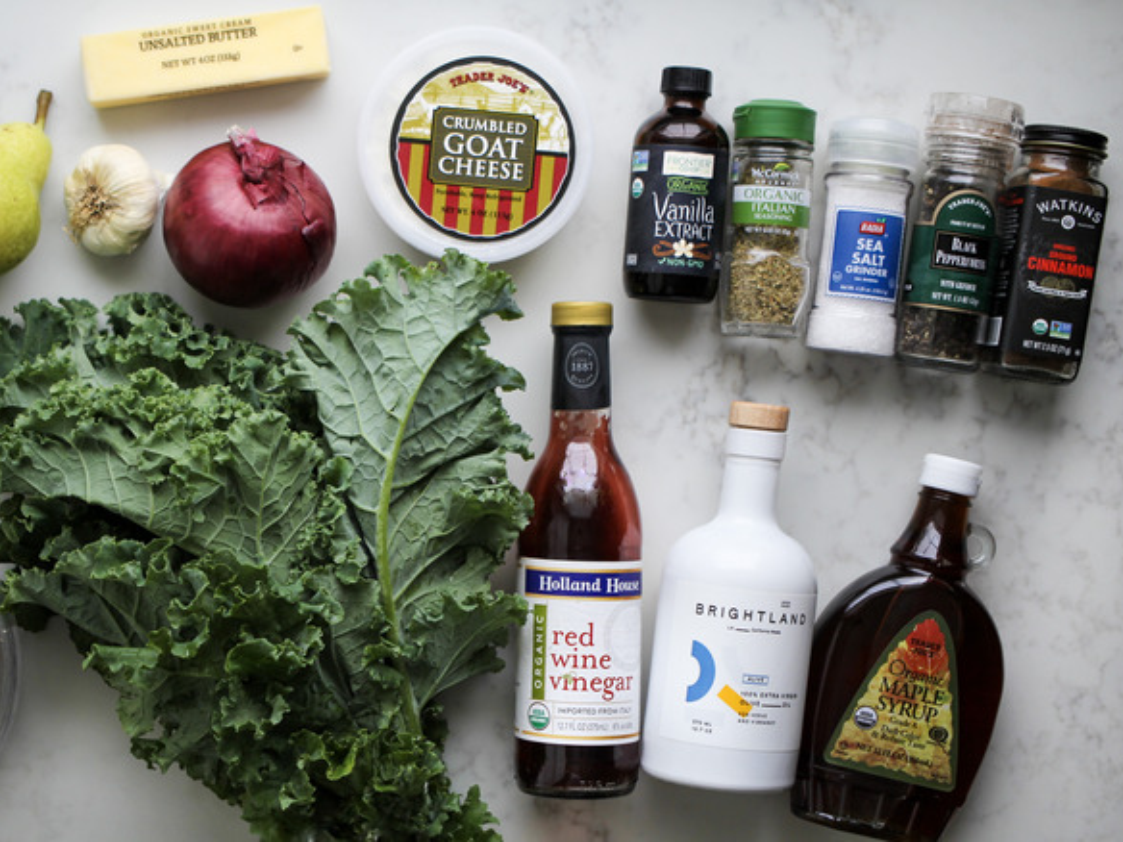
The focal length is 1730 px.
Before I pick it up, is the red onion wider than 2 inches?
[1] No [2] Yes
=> [2]
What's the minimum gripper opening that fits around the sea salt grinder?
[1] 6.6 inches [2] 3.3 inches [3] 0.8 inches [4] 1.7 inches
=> [4]
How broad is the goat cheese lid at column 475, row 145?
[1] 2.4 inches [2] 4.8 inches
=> [2]
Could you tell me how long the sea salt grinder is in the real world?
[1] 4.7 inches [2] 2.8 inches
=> [1]
